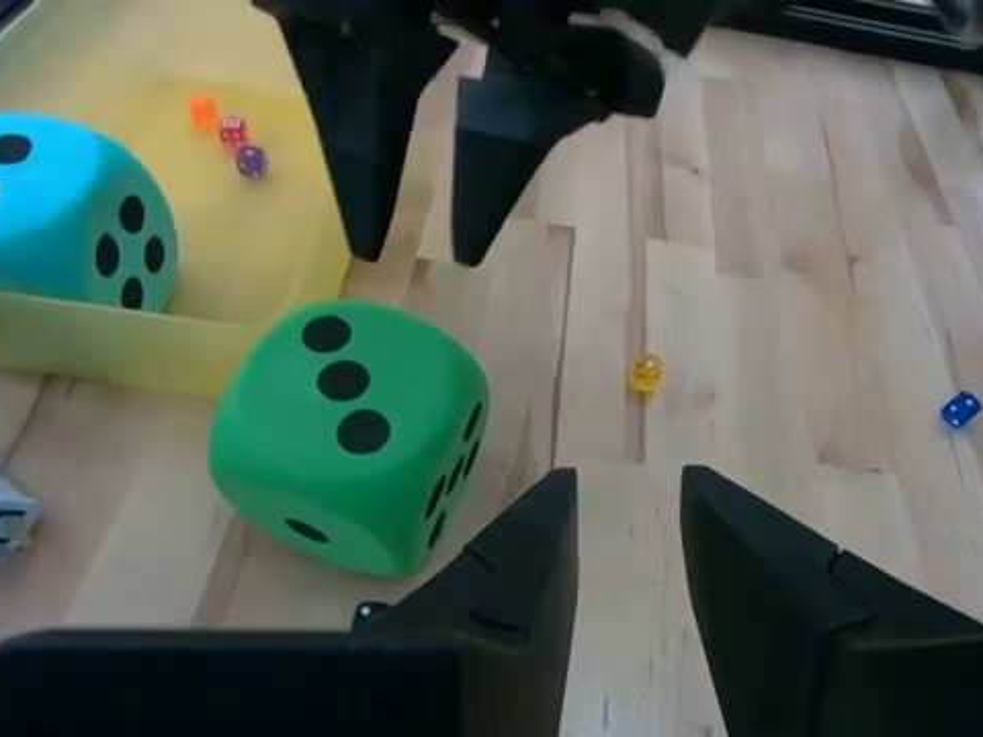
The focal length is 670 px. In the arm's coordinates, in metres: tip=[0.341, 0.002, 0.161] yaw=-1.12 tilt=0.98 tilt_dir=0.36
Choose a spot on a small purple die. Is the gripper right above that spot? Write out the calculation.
Small purple die: pixel (250, 156)
Where the gripper would land: (538, 691)
Error right in the image ≈ -0.175 m
Error up in the image ≈ 0.270 m
Image right, in the arm's axes = (cos(yaw), sin(yaw)) = (cos(-1.12), sin(-1.12)) = (0.436, -0.900)
Image up, in the arm's axes = (-sin(yaw), cos(yaw)) = (0.900, 0.436)
Move = error right × image right + error up × image up = -0.175 × (0.436, -0.900) + 0.270 × (0.900, 0.436) = (0.167, 0.275) m
New position = tip + move = (0.341, 0.002) + (0.167, 0.275) = (0.508, 0.277) m
Length of the move = √(0.167² + 0.275²) = 0.322 m
Lined up (within 0.02 m)? 0.322 ≥ 0.02, so no
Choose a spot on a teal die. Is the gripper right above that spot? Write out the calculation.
Teal die: pixel (41, 213)
Where the gripper would land: (538, 691)
Error right in the image ≈ -0.198 m
Error up in the image ≈ 0.140 m
Image right, in the arm's axes = (cos(yaw), sin(yaw)) = (cos(-1.12), sin(-1.12)) = (0.436, -0.900)
Image up, in the arm's axes = (-sin(yaw), cos(yaw)) = (0.900, 0.436)
Move = error right × image right + error up × image up = -0.198 × (0.436, -0.900) + 0.140 × (0.900, 0.436) = (0.040, 0.239) m
New position = tip + move = (0.341, 0.002) + (0.040, 0.239) = (0.381, 0.241) m
Length of the move = √(0.040² + 0.239²) = 0.242 m
Lined up (within 0.02 m)? 0.242 ≥ 0.02, so no
